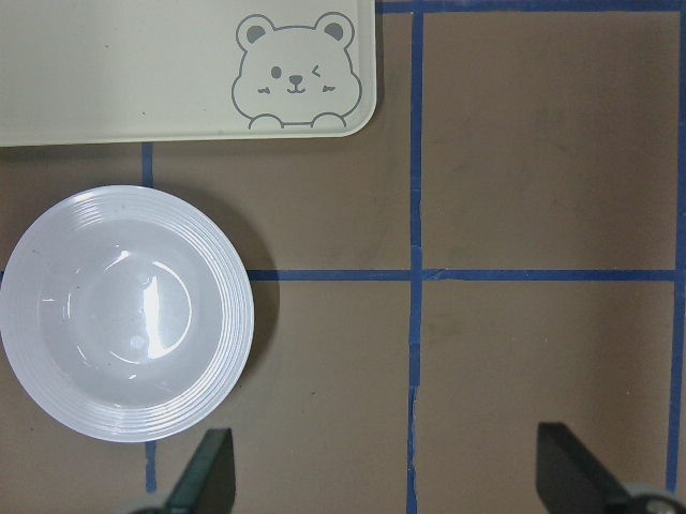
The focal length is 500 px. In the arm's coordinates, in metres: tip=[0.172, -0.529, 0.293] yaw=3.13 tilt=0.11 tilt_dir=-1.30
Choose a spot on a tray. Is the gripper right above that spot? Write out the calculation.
Tray: pixel (97, 70)
Spot straight below the gripper: (370, 325)
Gap right in the image ≈ -0.241 m
Gap up in the image ≈ 0.233 m
Image right, in the arm's axes = (cos(yaw), sin(yaw)) = (cos(3.13), sin(3.13)) = (-1.000, 0.012)
Image up, in the arm's axes = (-sin(yaw), cos(yaw)) = (-0.012, -1.000)
Move = gap right × image right + gap up × image up = -0.241 × (-1.000, 0.012) + 0.233 × (-0.012, -1.000) = (0.238, -0.236) m
New position = tip + move = (0.172, -0.529) + (0.238, -0.236) = (0.410, -0.765) m
Distance to move = √(0.238² + (-0.236)²) = 0.335 m
Lined up (within 0.02 m)? 0.335 ≥ 0.02, so no
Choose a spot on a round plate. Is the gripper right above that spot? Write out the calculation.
Round plate: pixel (127, 320)
Spot straight below the gripper: (370, 325)
Gap right in the image ≈ -0.221 m
Gap up in the image ≈ 0.007 m
Image right, in the arm's axes = (cos(yaw), sin(yaw)) = (cos(3.13), sin(3.13)) = (-1.000, 0.012)
Image up, in the arm's axes = (-sin(yaw), cos(yaw)) = (-0.012, -1.000)
Move = gap right × image right + gap up × image up = -0.221 × (-1.000, 0.012) + 0.007 × (-0.012, -1.000) = (0.221, -0.010) m
New position = tip + move = (0.172, -0.529) + (0.221, -0.010) = (0.393, -0.539) m
Distance to move = √(0.221² + (-0.010)²) = 0.221 m
Lined up (within 0.02 m)? 0.221 ≥ 0.02, so no
